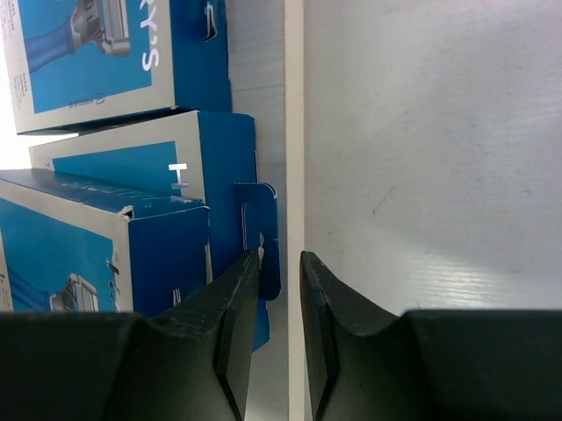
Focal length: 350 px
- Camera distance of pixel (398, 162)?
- 187 mm.
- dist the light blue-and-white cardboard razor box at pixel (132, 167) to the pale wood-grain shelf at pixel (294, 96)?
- 83 mm.
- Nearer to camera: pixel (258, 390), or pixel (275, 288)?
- Pixel (275, 288).
